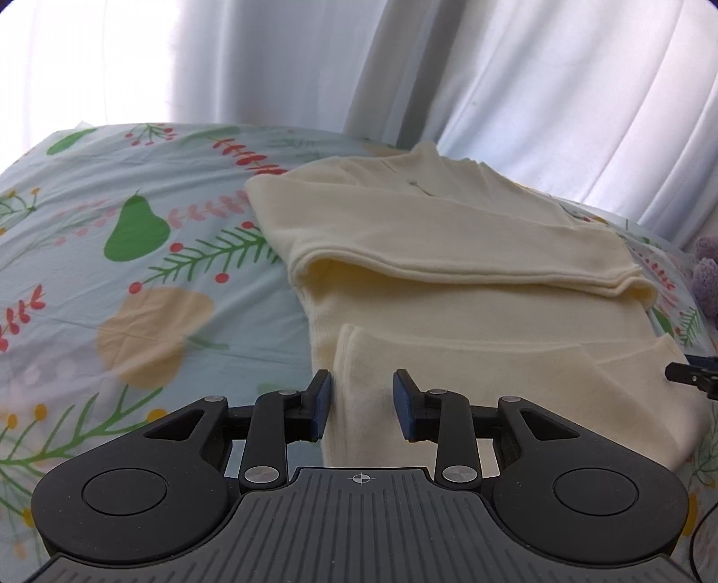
Question: which of the spot at (160, 101) and the spot at (108, 148) does the camera see from farther away
Answer in a sentence.
Answer: Of the spot at (160, 101) and the spot at (108, 148), the more remote from the camera is the spot at (160, 101).

Question: which of the spot at (249, 151) and the spot at (206, 205) does the camera see from farther away
Answer in a sentence.
Answer: Of the spot at (249, 151) and the spot at (206, 205), the more remote from the camera is the spot at (249, 151).

Question: which of the spot at (221, 348) and the spot at (637, 347) does the camera see from farther away
Answer in a sentence.
Answer: Of the spot at (221, 348) and the spot at (637, 347), the more remote from the camera is the spot at (637, 347).

Question: What's the distance between the spot at (108, 148) and the spot at (160, 101) (inches)? Answer in a sentence.
Answer: The actual distance between the spot at (108, 148) and the spot at (160, 101) is close to 5.5 inches.

Question: Based on this photo, what's the distance between the spot at (221, 348) and the spot at (322, 344) (inches)? Answer in a sentence.
Answer: The distance from the spot at (221, 348) to the spot at (322, 344) is 2.3 inches.

Question: Determine whether the spot at (322, 344) is positioned at a distance of less than 10 inches from the camera.
Answer: yep

Question: How far is the spot at (249, 151) from the spot at (206, 205) (inches)? Answer in a sentence.
Answer: Measured point to point, the spot at (249, 151) and the spot at (206, 205) are 4.2 inches apart.

